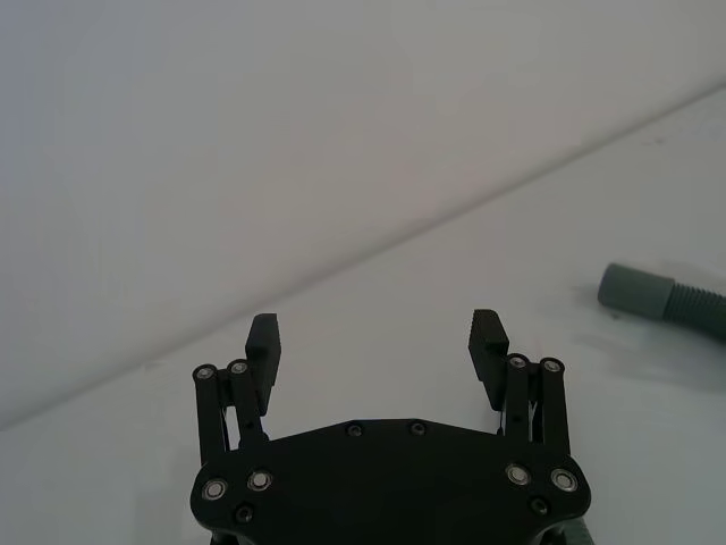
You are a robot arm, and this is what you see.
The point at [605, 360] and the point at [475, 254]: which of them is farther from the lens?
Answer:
the point at [475, 254]
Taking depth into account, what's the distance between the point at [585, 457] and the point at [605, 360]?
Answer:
7.3 cm
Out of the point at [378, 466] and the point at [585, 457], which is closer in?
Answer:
the point at [378, 466]
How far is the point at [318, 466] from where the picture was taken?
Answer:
9.2 cm
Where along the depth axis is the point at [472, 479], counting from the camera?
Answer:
8.9 cm
